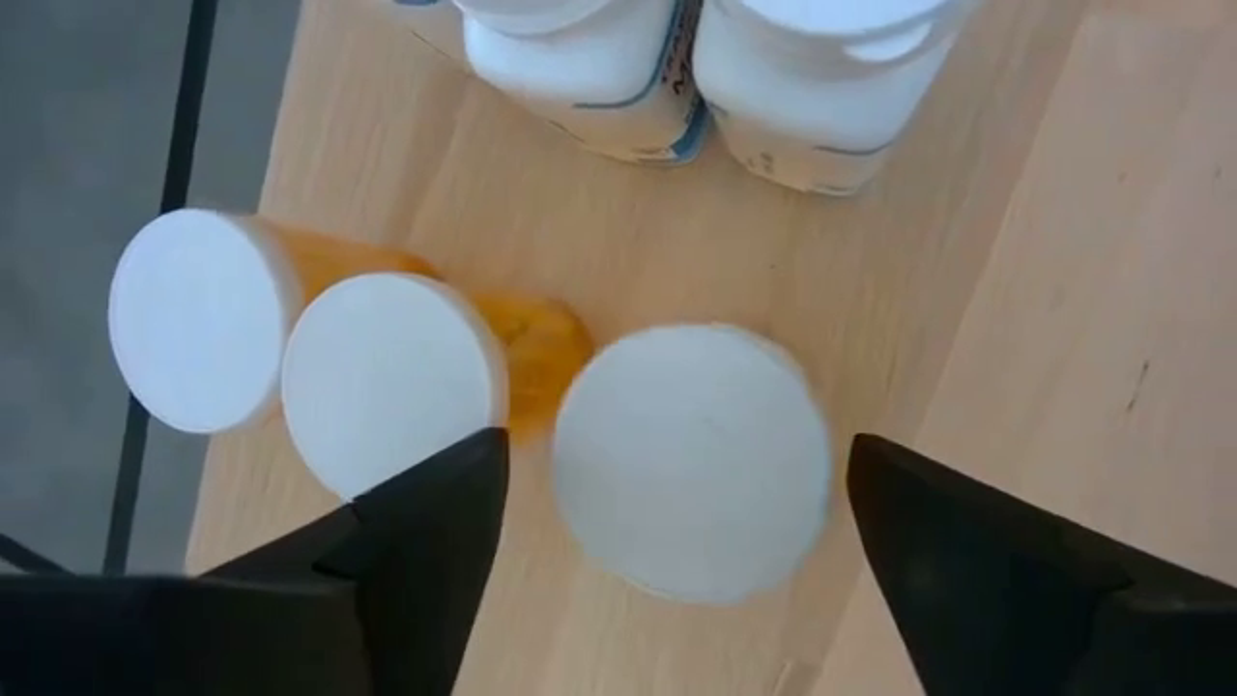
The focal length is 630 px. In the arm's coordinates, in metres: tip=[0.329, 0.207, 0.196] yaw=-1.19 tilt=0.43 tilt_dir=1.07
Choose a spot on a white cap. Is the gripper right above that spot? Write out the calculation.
White cap: pixel (692, 464)
Where the gripper would land: (681, 462)
Error right in the image ~ 0.004 m
Error up in the image ~ 0.002 m
Image right, in the arm's axes = (cos(yaw), sin(yaw)) = (cos(-1.19), sin(-1.19)) = (0.372, -0.928)
Image up, in the arm's axes = (-sin(yaw), cos(yaw)) = (0.928, 0.372)
Move = error right * image right + error up * image up = 0.004 * (0.372, -0.928) + 0.002 * (0.928, 0.372) = (0.003, -0.003) m
New position = tip + move = (0.329, 0.207) + (0.003, -0.003) = (0.332, 0.204) m
Length of the move = sqrt(0.003**2 + (-0.003)**2) = 0.004 m
Lined up (within 0.02 m)? 0.004 < 0.02, so yes
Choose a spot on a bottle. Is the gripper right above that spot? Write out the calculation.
Bottle: pixel (586, 58)
Where the gripper would land: (681, 462)
Error right in the image ~ -0.013 m
Error up in the image ~ 0.068 m
Image right, in the arm's axes = (cos(yaw), sin(yaw)) = (cos(-1.19), sin(-1.19)) = (0.372, -0.928)
Image up, in the arm's axes = (-sin(yaw), cos(yaw)) = (0.928, 0.372)
Move = error right * image right + error up * image up = -0.013 * (0.372, -0.928) + 0.068 * (0.928, 0.372) = (0.058, 0.037) m
New position = tip + move = (0.329, 0.207) + (0.058, 0.037) = (0.387, 0.244) m
Length of the move = sqrt(0.058**2 + 0.037**2) = 0.069 m
Lined up (within 0.02 m)? 0.069 >= 0.02, so no
